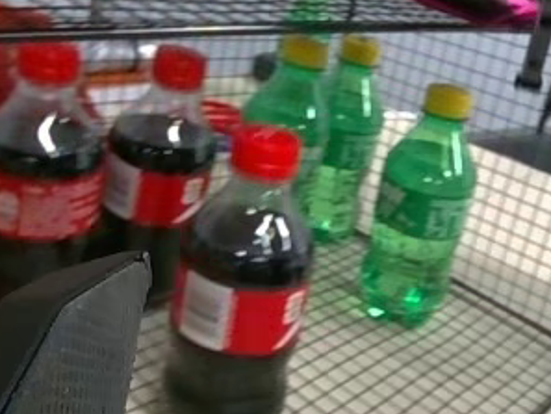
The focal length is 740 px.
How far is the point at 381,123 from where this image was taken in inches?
19.22

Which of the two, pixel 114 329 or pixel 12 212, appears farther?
pixel 12 212

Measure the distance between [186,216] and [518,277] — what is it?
28.3 cm

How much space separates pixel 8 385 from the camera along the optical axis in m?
0.067

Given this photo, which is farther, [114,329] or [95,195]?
[95,195]

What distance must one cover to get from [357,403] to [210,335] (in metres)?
0.120

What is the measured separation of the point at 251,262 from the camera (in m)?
0.305

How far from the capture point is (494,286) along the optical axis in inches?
20.92

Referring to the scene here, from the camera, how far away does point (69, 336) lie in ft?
0.254

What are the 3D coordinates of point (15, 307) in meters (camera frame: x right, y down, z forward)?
(-0.027, 0.011, 0.079)

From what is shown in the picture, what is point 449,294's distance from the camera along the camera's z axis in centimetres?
51.8

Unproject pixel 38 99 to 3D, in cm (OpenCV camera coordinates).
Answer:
(-11.0, -5.0, 34.9)

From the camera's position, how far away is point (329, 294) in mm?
488

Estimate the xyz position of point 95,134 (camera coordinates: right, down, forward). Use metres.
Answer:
(-0.087, -0.035, 0.365)

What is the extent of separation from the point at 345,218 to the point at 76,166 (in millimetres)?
224

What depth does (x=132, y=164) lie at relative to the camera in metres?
0.382

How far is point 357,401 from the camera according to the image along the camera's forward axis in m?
0.396

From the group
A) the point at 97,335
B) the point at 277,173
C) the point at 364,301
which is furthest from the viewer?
the point at 364,301

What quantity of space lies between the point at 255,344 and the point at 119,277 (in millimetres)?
227

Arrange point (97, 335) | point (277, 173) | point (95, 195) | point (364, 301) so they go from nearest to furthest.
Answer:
point (97, 335) → point (277, 173) → point (95, 195) → point (364, 301)

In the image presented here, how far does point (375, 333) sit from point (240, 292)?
176 millimetres

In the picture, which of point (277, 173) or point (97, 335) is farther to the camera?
point (277, 173)

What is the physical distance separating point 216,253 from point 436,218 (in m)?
0.177
